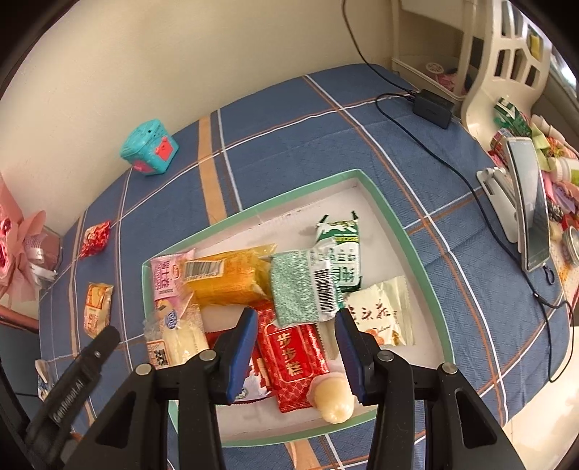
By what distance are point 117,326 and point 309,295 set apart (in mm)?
310

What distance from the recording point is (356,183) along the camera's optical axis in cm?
23.6

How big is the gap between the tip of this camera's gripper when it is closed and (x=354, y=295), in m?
0.078

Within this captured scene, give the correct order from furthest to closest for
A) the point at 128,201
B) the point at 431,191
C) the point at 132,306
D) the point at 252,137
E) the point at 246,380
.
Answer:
the point at 128,201 → the point at 252,137 → the point at 132,306 → the point at 431,191 → the point at 246,380

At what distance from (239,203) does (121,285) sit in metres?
0.232

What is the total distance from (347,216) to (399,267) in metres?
0.077

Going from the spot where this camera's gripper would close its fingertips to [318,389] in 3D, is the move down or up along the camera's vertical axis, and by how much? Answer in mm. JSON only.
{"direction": "down", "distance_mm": 78}

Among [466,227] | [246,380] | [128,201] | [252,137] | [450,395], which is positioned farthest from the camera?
[128,201]

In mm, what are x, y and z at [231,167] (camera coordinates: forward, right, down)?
(289, -88, -123)

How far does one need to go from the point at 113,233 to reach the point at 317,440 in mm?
450

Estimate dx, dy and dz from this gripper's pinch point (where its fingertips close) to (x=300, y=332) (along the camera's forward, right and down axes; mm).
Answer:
(62, 5, 34)

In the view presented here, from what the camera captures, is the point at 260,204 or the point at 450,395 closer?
the point at 450,395

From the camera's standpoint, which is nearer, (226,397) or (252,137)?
(226,397)

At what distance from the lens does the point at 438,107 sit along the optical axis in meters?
0.230

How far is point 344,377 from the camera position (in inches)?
6.71

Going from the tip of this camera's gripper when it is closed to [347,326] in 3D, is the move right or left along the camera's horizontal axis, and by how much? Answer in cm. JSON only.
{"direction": "right", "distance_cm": 2.3}

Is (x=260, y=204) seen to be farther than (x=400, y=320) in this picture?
Yes

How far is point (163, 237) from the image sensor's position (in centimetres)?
27.7

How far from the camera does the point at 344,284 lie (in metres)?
0.187

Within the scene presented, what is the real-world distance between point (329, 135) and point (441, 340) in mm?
285

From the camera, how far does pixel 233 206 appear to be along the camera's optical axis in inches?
10.53

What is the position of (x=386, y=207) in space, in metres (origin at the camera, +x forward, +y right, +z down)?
(0.200, 0.091, -0.046)

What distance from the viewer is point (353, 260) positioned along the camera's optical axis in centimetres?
19.0

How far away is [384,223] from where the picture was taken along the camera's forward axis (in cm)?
21.4

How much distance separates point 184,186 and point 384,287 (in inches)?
11.96

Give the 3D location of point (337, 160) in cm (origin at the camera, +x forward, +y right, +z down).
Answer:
(26.0, 5.5, -11.9)

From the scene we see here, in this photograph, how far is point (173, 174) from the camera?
319mm
